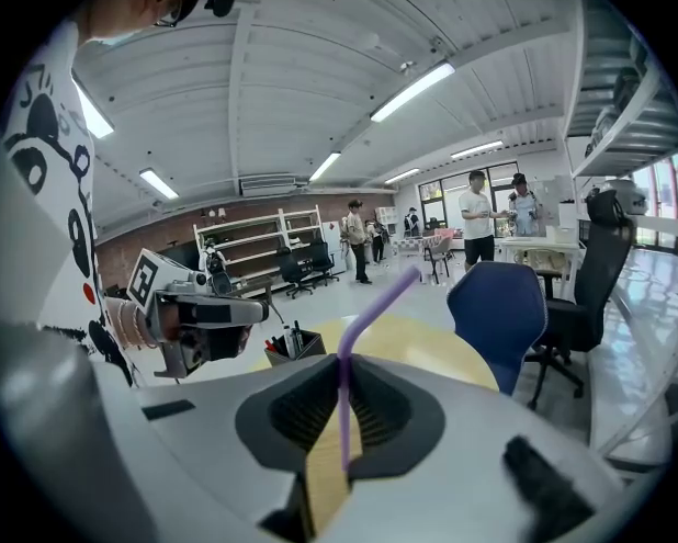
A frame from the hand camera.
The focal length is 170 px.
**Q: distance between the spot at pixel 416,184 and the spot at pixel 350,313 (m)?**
About 4.977 meters.

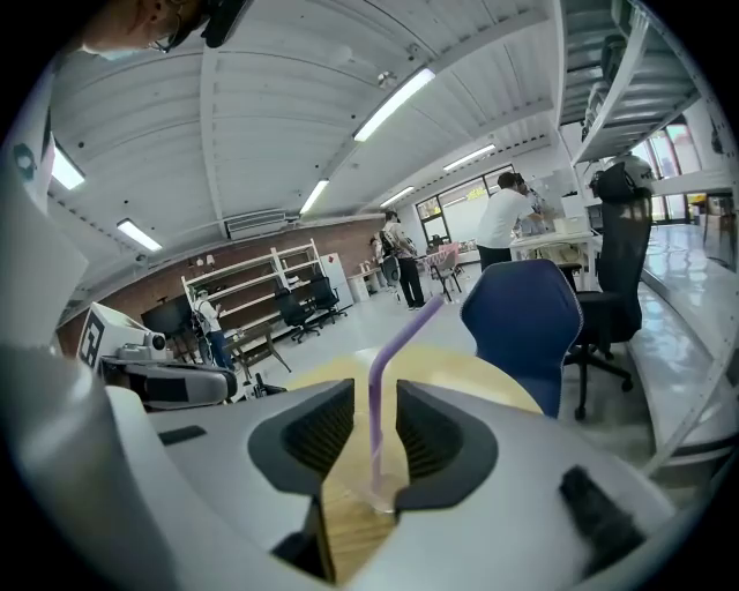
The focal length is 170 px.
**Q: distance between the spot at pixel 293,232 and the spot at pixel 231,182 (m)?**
About 2.356 meters.

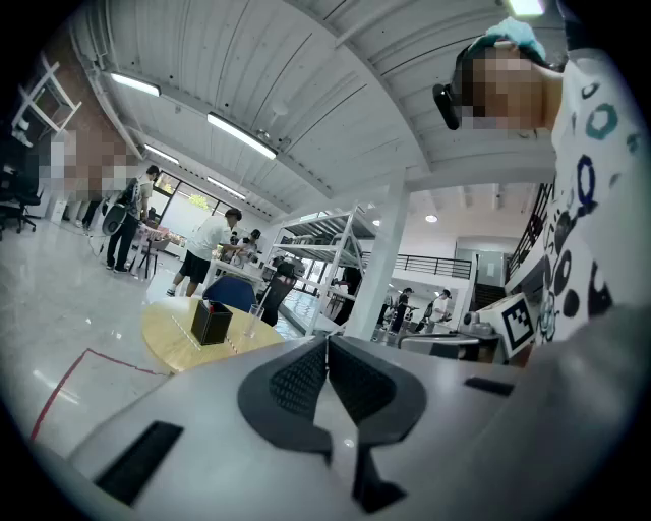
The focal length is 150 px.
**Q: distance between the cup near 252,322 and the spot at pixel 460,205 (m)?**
About 6.307 meters.

